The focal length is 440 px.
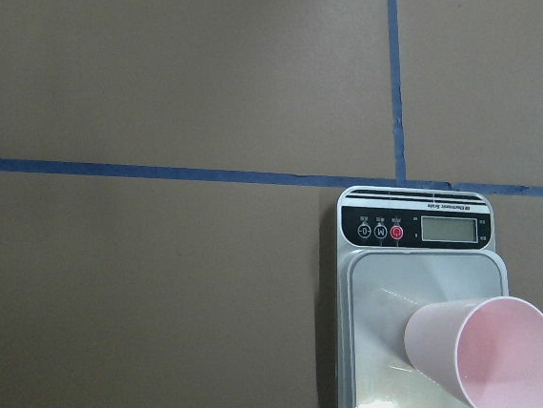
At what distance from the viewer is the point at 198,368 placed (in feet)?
1.165

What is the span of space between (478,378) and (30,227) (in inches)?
14.27

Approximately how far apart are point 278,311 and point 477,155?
0.797 feet

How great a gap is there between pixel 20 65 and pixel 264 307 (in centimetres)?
28.4

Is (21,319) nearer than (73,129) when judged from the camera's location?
Yes

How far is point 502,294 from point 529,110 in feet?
0.640

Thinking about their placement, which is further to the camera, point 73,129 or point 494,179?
point 494,179

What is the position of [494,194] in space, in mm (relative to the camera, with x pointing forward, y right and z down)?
(428, 214, -9)

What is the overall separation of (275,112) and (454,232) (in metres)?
0.191

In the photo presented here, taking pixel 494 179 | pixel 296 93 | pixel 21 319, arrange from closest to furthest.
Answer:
pixel 21 319, pixel 296 93, pixel 494 179

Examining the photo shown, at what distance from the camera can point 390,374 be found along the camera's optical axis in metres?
0.353

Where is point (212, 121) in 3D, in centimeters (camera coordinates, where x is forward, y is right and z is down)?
(38.5, -5.1, -7.2)

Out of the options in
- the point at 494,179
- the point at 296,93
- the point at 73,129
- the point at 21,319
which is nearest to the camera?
the point at 21,319

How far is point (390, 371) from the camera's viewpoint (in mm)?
353

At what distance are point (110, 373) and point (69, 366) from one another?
0.104 feet

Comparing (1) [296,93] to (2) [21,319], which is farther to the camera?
(1) [296,93]

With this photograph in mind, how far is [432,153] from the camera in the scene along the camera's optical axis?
421 mm

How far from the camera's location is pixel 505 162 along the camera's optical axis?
435mm

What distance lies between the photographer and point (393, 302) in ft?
1.182

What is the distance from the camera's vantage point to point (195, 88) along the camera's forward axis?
1.267ft

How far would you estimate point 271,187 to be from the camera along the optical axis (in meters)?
0.387

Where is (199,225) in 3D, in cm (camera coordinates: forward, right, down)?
(37.1, -6.0, 1.8)

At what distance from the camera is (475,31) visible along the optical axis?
448 millimetres
